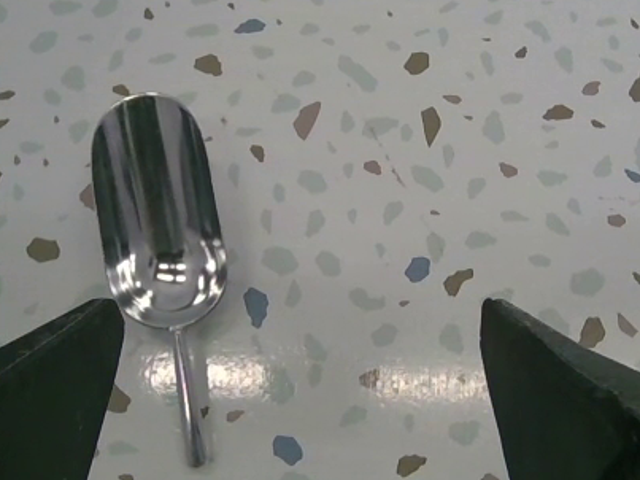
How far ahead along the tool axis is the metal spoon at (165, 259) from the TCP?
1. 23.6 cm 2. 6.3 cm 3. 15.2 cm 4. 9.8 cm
4.
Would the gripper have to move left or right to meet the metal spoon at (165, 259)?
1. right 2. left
2.
